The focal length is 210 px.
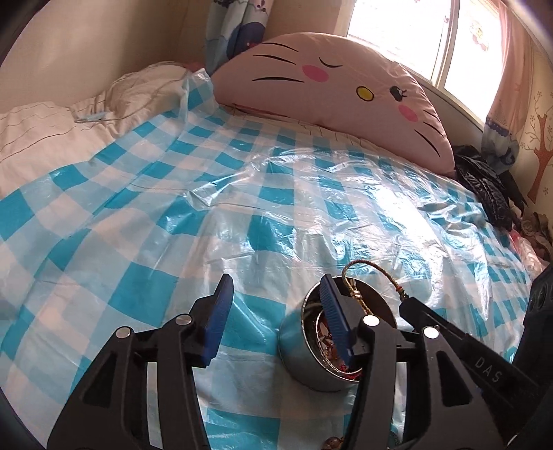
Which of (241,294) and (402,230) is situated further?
(402,230)

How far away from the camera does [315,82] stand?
62.9cm

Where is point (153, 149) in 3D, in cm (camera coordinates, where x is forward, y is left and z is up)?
(34.3, 23.2, 14.5)

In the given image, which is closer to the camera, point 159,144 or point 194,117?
point 159,144

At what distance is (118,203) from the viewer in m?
0.216

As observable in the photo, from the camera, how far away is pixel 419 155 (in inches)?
26.62

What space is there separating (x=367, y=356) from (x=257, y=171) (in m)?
0.380

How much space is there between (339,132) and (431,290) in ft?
2.166

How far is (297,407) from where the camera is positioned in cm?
12.1

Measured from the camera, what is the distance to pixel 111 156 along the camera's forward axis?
26.9cm

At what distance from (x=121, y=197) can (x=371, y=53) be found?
0.959 metres

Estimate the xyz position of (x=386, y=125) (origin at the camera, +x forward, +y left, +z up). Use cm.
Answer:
(65.8, -41.9, 37.5)

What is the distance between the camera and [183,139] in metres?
0.428

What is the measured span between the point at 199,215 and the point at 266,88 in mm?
606

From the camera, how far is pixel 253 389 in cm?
12.6

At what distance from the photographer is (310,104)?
67.6cm

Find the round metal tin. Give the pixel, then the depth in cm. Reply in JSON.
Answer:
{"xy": [301, 349], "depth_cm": 13.1}
